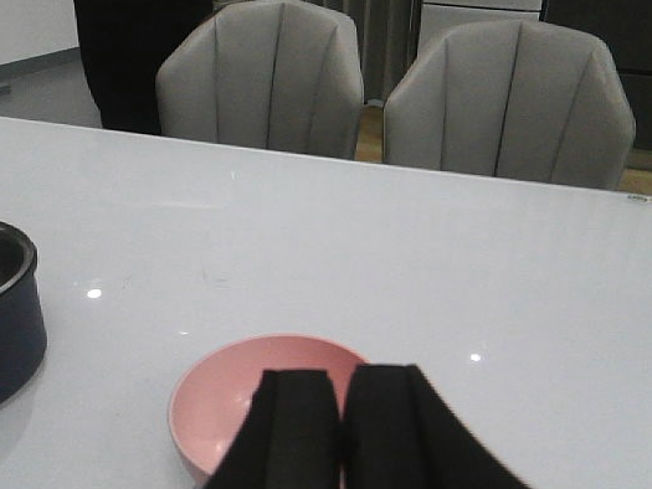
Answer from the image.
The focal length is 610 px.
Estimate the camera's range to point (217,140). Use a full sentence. In camera coordinates, point (217,140) has a depth of 1421 millimeters.
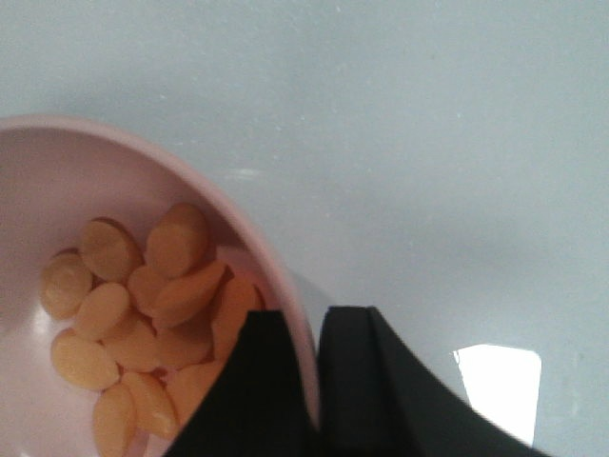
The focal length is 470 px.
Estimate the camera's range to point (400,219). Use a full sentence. In camera coordinates, point (400,219) has a depth of 161 millimeters.
